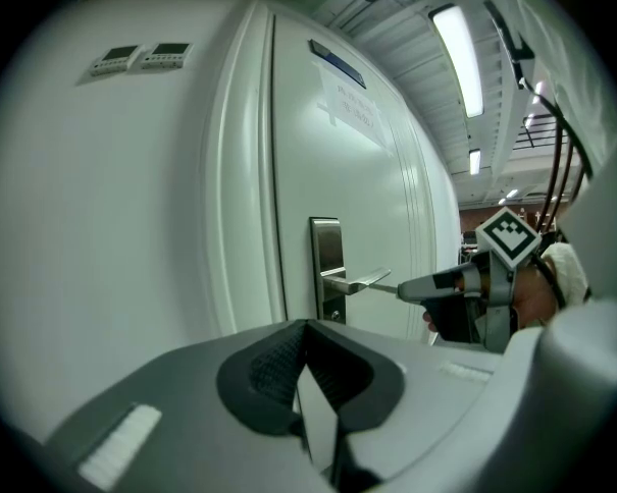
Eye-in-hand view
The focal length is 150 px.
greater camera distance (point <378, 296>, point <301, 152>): point <378, 296>
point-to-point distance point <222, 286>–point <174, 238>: 8.4 cm
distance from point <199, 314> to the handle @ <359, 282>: 23.7 cm
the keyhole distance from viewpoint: 28.2 cm
